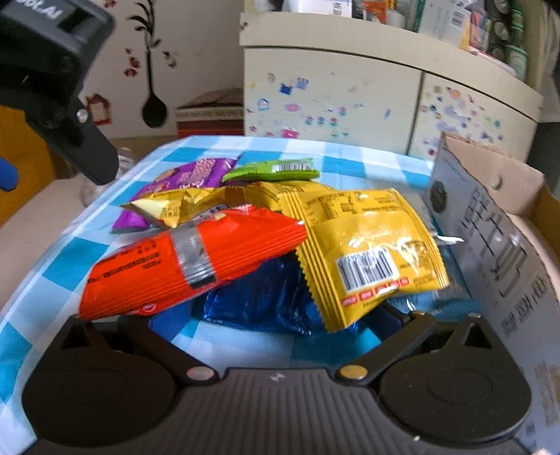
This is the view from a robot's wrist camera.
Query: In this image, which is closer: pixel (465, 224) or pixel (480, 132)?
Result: Pixel (465, 224)
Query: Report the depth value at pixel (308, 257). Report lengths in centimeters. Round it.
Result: 11 centimetres
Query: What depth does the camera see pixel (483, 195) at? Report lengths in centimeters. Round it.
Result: 14 centimetres
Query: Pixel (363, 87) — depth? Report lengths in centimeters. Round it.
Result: 31 centimetres
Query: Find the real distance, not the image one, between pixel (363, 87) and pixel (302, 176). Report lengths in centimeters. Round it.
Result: 24 centimetres
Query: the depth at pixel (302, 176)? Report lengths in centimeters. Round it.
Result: 18 centimetres
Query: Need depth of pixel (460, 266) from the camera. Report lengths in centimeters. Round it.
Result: 17 centimetres
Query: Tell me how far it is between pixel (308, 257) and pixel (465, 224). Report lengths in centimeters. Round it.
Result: 15 centimetres
